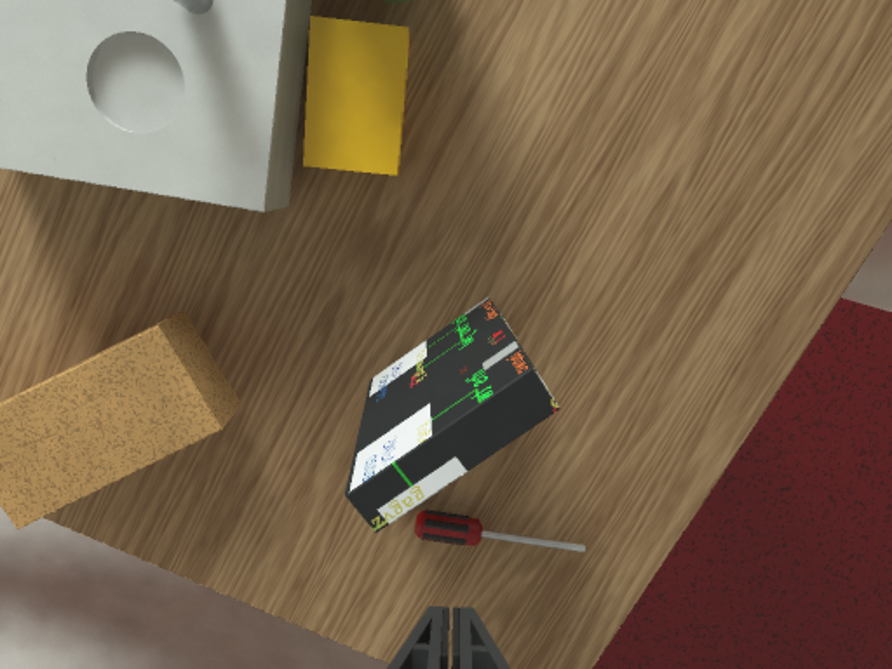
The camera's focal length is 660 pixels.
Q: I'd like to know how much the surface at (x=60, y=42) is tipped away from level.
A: 0 deg
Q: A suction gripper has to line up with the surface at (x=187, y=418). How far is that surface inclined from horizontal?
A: 0 deg
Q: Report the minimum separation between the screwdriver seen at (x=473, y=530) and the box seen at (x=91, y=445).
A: 0.139 m
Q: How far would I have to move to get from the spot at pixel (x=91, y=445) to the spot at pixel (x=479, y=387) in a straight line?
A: 0.250 m
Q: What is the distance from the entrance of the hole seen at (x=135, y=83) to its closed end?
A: 0.006 m
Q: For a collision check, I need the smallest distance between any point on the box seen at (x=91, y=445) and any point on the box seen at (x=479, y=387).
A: 0.086 m
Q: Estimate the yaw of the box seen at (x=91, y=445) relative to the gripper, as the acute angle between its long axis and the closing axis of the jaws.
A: 27 deg
